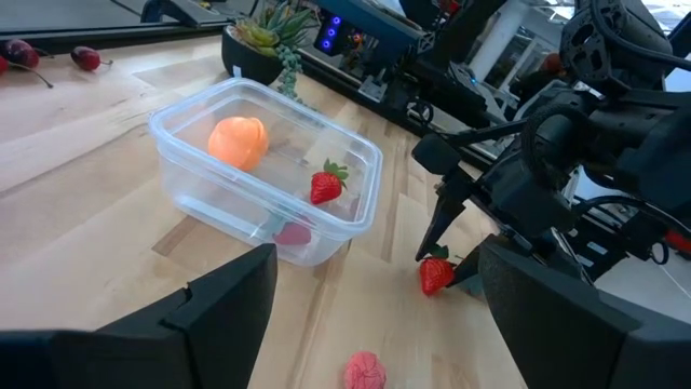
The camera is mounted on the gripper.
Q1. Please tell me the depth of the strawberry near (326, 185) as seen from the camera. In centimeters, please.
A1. 33.1 centimeters

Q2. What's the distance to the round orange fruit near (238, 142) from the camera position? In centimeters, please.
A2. 31.4 centimeters

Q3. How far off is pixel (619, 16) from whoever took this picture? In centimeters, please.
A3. 26.1 centimeters

